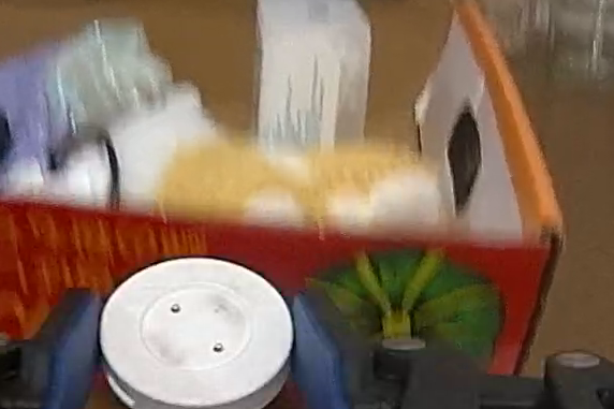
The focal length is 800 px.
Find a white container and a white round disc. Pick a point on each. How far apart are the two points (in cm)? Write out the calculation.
White container: at (311, 28), depth ≈ 30.2 cm
White round disc: at (192, 334), depth ≈ 13.0 cm
Difference in the image plane ≈ 8.3 cm
Depth difference = 30.2 - 13.0 = 17.2 cm
Total distance = sqrt(difference in the image plane^2 + depth difference^2) = sqrt(8.3^2 + 17.2^2) = 19.1 cm
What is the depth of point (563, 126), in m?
0.420
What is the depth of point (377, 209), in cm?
24.4
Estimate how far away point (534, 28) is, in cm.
51.9
